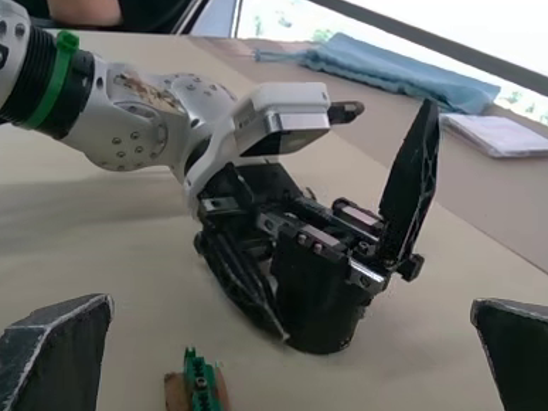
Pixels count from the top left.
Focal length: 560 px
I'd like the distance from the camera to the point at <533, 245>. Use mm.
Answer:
The point at <533, 245> sits about 451 millimeters away.
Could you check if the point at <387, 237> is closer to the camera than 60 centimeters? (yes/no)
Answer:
yes
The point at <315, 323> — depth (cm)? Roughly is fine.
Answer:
About 27 centimeters.
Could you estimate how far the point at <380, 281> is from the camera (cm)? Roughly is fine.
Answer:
Approximately 25 centimeters.
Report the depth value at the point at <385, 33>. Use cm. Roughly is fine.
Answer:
Around 120 centimeters.
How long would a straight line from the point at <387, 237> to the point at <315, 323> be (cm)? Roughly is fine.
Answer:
Around 6 centimeters.
